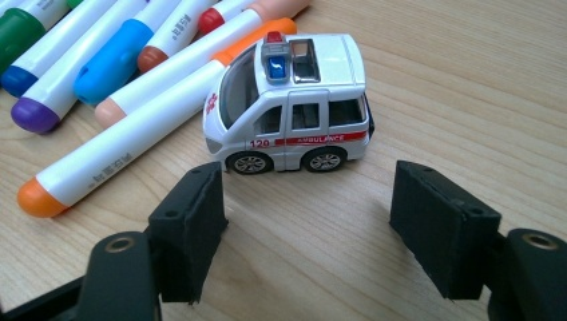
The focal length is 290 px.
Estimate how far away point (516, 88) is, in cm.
14.1
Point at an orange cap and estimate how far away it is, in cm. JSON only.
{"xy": [38, 203], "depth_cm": 10.2}
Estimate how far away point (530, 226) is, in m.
0.107
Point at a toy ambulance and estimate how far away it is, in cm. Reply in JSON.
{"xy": [288, 122], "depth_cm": 9.6}
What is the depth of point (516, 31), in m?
0.164
